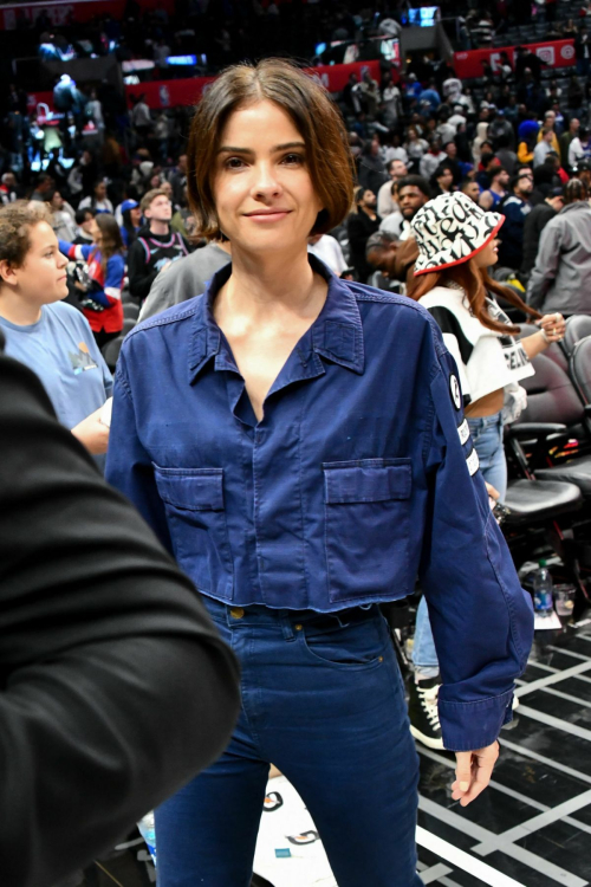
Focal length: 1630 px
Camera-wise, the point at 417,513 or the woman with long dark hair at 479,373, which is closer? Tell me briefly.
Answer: The point at 417,513 is nearer.
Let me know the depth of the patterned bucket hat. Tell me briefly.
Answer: Its depth is about 4.36 metres.
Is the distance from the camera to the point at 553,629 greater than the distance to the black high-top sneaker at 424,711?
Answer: yes
